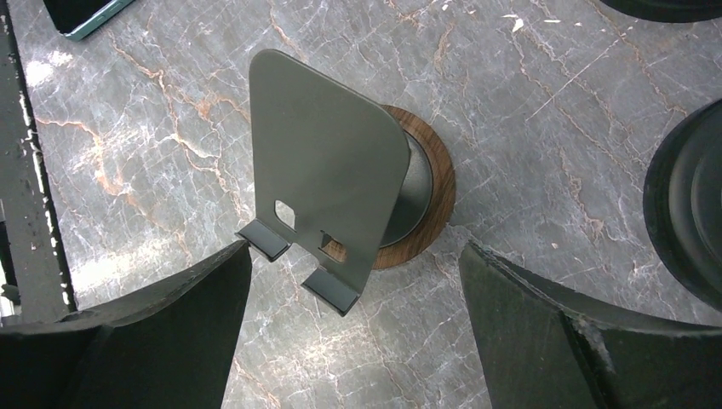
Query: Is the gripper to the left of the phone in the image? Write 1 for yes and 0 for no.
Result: 0
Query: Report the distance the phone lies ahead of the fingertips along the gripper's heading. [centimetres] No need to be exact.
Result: 19 cm in the pointing direction.
